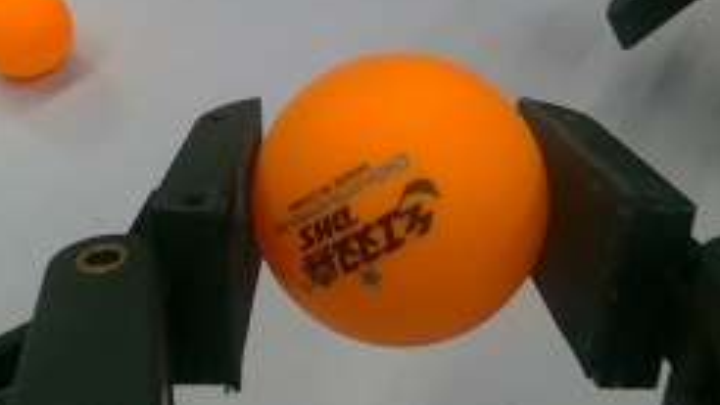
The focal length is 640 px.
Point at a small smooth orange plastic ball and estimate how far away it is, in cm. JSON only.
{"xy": [398, 206], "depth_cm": 8.2}
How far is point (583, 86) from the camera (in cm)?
28.9
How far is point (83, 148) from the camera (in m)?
0.243
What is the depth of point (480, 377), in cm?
19.4
